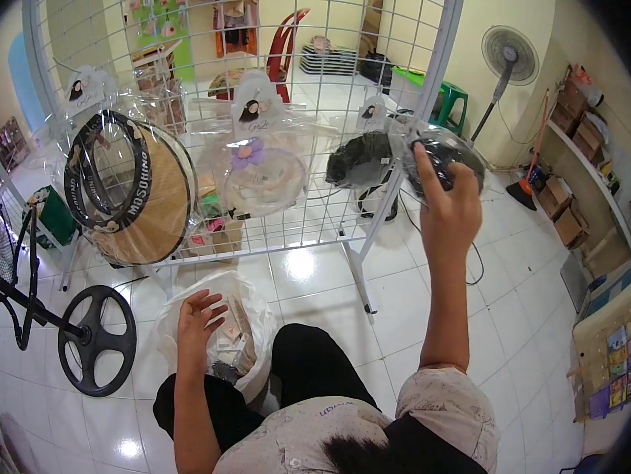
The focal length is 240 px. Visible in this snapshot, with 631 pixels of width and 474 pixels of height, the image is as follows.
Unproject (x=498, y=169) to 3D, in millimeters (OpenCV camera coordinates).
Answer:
(1610, -595, 1614)

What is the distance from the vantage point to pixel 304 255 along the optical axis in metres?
0.945

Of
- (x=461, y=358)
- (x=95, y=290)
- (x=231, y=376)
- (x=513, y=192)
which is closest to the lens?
(x=461, y=358)

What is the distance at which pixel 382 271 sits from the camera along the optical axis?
3.036 ft

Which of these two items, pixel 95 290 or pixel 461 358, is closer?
pixel 461 358

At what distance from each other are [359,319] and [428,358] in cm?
48.9

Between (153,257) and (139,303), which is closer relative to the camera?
(153,257)

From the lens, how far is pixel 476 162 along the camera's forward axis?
10.53 inches

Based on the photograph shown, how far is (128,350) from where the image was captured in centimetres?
58.8

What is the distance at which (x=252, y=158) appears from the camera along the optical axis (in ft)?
0.935

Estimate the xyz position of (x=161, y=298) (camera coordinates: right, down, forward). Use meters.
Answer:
(-0.549, 0.219, 0.727)

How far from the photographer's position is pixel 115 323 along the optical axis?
63.9 centimetres

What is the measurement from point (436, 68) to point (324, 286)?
77.2cm

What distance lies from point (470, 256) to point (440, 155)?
3.211 feet

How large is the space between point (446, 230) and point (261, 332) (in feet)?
1.676

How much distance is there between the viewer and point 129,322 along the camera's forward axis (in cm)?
66.2

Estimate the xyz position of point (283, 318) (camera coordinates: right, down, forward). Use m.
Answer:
(-0.107, 0.276, 0.790)

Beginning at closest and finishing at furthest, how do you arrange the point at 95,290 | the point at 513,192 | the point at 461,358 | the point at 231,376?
1. the point at 461,358
2. the point at 231,376
3. the point at 95,290
4. the point at 513,192

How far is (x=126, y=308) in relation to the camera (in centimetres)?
69.5

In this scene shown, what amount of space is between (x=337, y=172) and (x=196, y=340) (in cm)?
37.3

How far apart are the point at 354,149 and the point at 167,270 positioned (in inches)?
31.36

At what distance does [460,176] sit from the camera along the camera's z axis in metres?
0.223
